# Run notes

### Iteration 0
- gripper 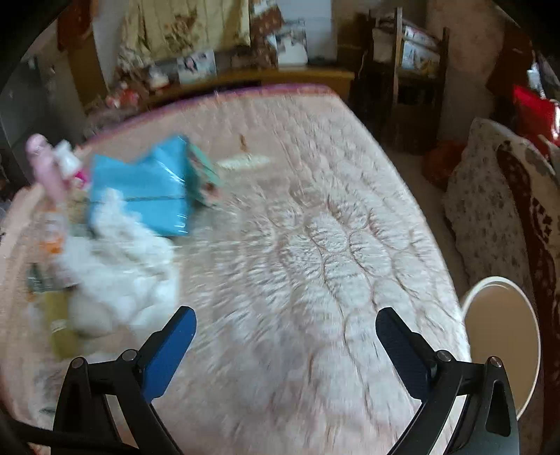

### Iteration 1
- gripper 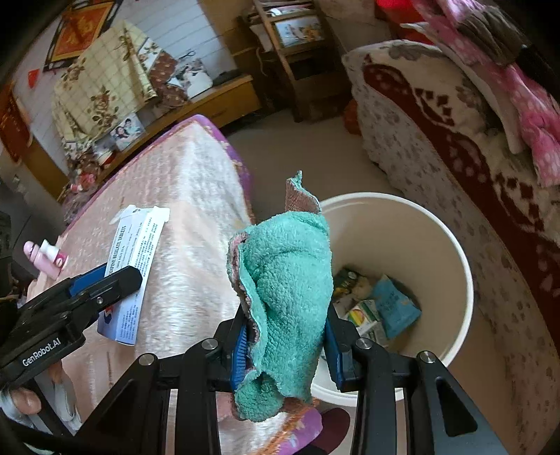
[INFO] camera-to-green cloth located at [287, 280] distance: 0.095 metres
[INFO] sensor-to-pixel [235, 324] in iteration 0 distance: 0.137 metres
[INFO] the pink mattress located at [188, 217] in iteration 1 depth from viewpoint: 0.278 metres
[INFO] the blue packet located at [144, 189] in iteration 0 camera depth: 0.151 metres
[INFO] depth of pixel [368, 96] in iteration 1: 0.515 metres
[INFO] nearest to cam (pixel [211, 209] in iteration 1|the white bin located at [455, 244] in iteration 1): The white bin located at [455, 244] in iteration 1
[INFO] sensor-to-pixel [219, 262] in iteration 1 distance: 0.301 metres
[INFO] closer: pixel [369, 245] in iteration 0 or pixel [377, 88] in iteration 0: Pixel [369, 245] in iteration 0
